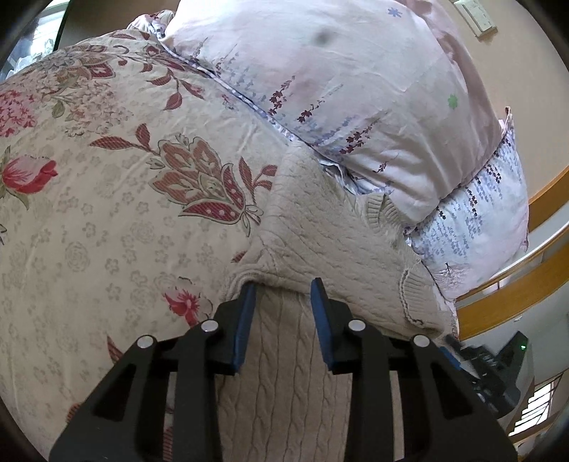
**Looking at this photo, is the surface at <292, 318> farther from the camera than the pale pink floral pillow @ <338, 78>?**
No.

**which is nearer, the surface at <270, 217> or the floral bedspread @ <106, 213>**
floral bedspread @ <106, 213>

**Report the depth value at the surface at <134, 202>. Give it in metres. Just the number.**
0.101

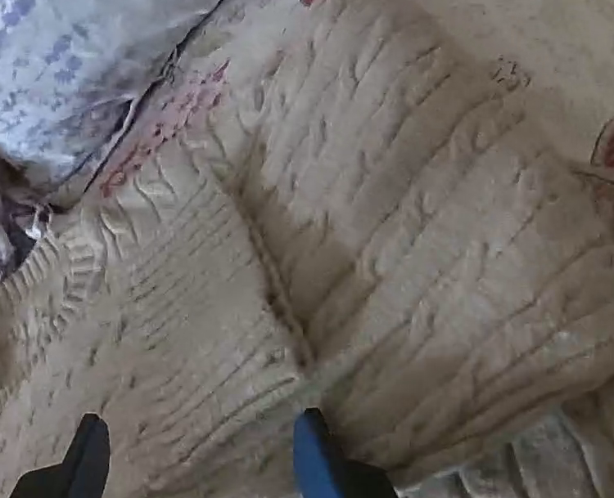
**Looking at this photo, is the surface at <326, 490> farther from the camera than the sweater @ <366, 257>?**
No.

**Report the depth value at the surface at <476, 439>. Give it in metres. Just the number.**
0.088

